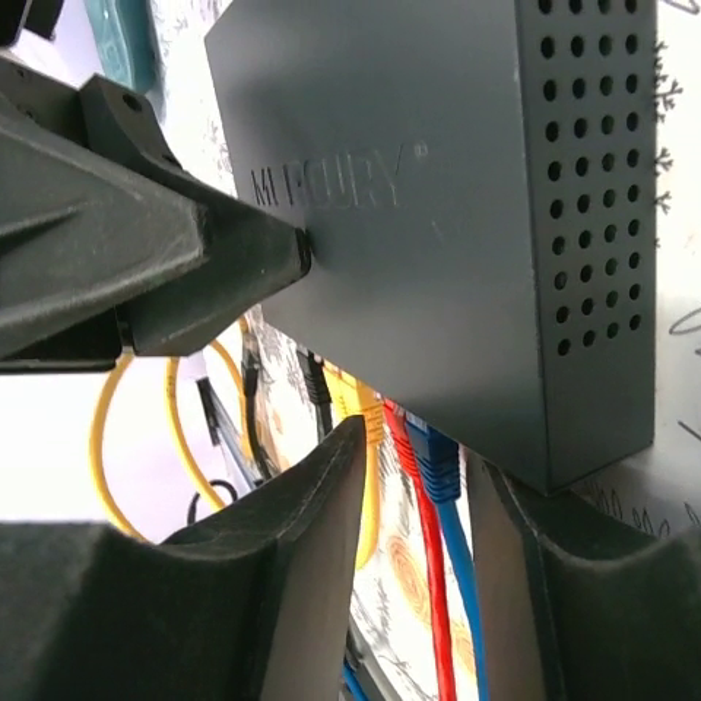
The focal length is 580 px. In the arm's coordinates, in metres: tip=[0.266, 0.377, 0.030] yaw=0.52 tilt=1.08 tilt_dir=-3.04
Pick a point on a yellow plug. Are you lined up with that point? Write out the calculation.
Yellow plug: at (351, 395)
Going straight down, the gripper lands at: (415, 430)
Gap right in the picture ≈ -0.038 m
Gap up in the picture ≈ -0.010 m (measured parallel to the ground, though from here the point appears above the landing spot)
Picture right, in the arm's axes = (cos(yaw), sin(yaw)) = (cos(0.52), sin(0.52)) = (0.868, 0.497)
Picture up, in the arm's axes = (-sin(yaw), cos(yaw)) = (-0.497, 0.868)
Move = gap right · picture right + gap up · picture up = -0.038 · (0.868, 0.497) + (-0.010) · (-0.497, 0.868) = (-0.028, -0.028) m
Target = tip + move = (0.266, 0.377) + (-0.028, -0.028) = (0.238, 0.349) m
Distance to move = √((-0.028)² + (-0.028)²) = 0.040 m
Lined up (within 0.02 m)? 0.040 ≥ 0.02, so no
